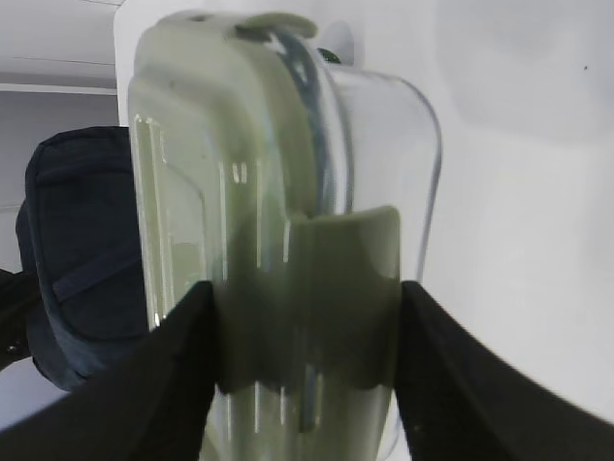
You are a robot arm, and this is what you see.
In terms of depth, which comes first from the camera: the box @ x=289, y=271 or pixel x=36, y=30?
box @ x=289, y=271

